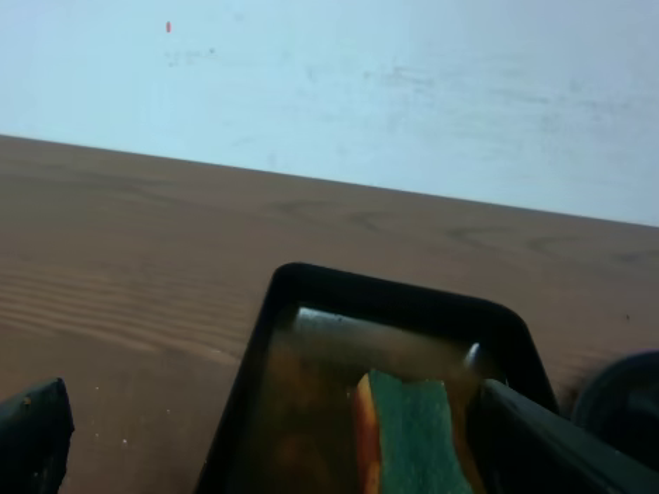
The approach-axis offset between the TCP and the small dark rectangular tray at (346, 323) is 23 centimeters.
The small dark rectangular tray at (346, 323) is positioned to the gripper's right.
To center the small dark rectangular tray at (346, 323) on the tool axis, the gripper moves 6 centimeters to the right and 14 centimeters down.
